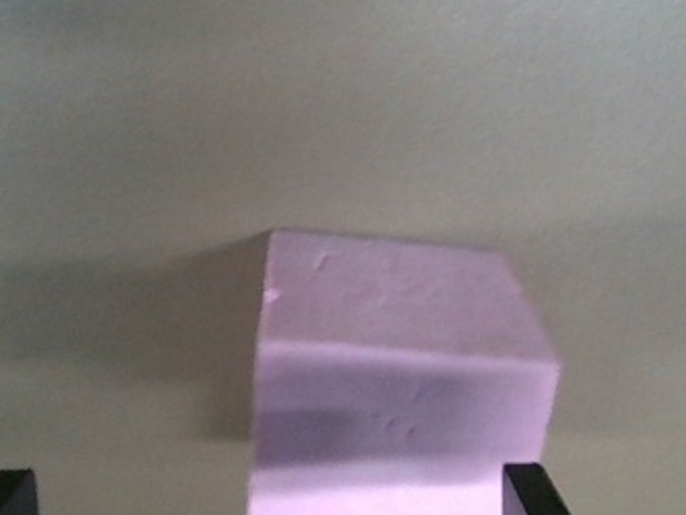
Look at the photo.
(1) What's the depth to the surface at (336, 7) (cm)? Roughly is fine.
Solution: 19 centimeters
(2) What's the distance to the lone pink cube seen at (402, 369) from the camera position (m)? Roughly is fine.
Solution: 0.17 meters
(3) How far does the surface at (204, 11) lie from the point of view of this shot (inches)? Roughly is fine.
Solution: 8 inches
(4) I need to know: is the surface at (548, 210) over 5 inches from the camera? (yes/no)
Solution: yes
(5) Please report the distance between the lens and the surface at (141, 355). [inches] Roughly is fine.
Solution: 9 inches
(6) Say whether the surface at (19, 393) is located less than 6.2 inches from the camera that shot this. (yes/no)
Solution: no
